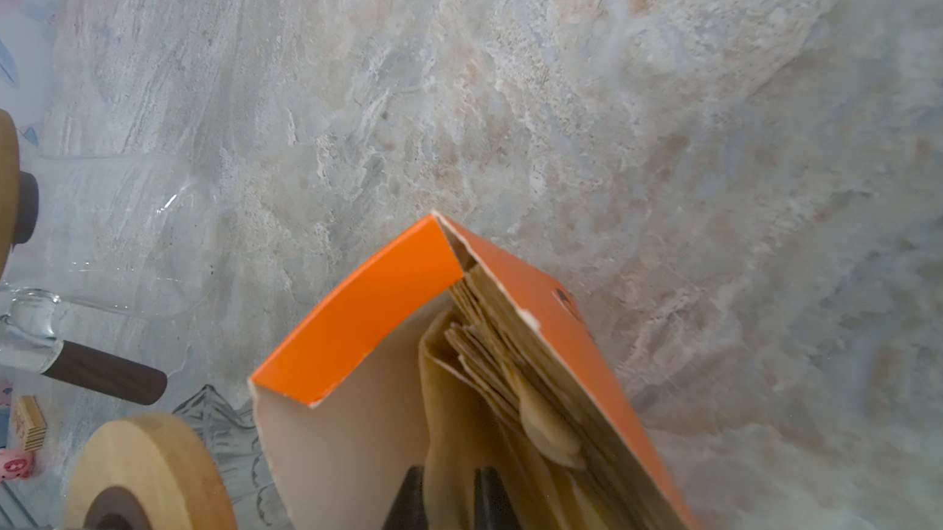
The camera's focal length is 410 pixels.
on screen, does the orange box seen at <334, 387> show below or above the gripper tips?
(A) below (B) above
(B)
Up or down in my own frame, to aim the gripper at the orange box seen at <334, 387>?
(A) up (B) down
(A)
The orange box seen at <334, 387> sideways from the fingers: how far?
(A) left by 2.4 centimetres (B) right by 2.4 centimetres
(A)
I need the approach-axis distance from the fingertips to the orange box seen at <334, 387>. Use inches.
0.2 inches
